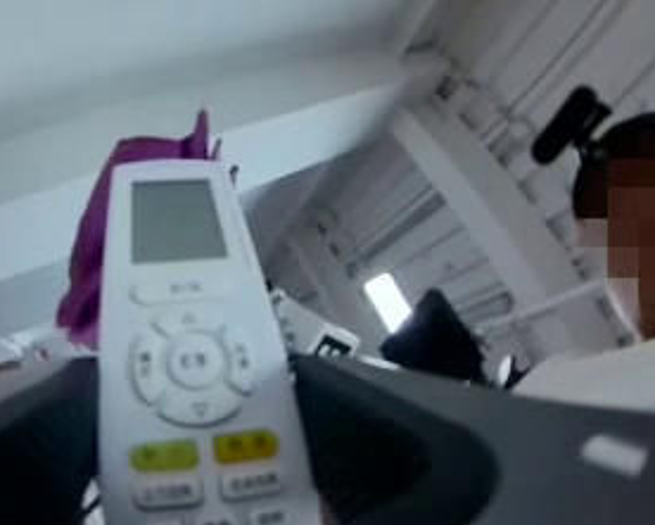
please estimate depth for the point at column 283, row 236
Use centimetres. approximately 378.1 centimetres
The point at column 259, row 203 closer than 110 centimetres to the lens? no
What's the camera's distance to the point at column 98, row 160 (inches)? approximately 34.7 inches
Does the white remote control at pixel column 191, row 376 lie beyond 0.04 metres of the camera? yes
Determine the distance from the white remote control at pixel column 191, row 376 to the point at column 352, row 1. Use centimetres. approximately 157.7 centimetres
